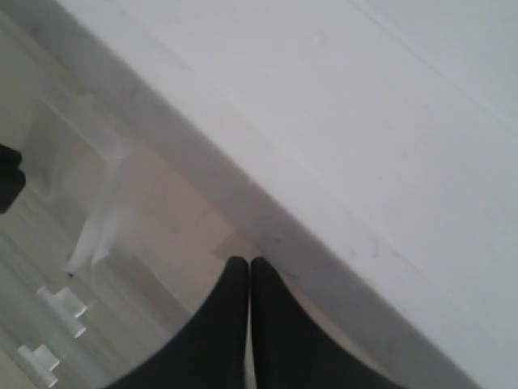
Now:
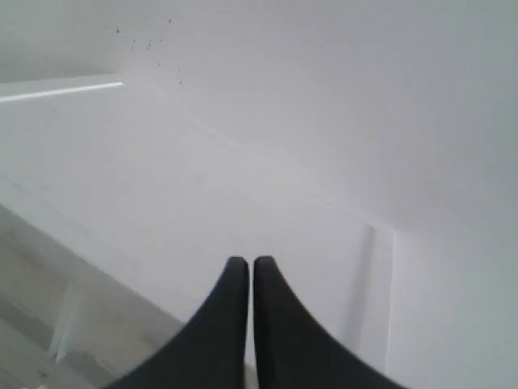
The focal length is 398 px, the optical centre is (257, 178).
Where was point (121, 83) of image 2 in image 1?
out of view
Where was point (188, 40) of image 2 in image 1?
out of view
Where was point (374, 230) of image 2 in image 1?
out of view
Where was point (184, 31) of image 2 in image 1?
out of view
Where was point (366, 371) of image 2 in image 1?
on the gripper
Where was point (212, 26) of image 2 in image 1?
out of view
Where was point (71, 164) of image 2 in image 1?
out of view
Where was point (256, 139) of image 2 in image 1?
out of view
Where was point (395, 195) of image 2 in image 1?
out of view
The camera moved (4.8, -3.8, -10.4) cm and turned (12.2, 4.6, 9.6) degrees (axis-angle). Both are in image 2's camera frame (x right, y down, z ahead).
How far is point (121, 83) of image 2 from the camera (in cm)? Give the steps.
Same point in image 1: out of view, so can't triangulate
Estimated depth ≈ 43.0 cm
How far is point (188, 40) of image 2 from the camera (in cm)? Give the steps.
Same point in image 1: out of view, so can't triangulate
Estimated depth ≈ 39.9 cm
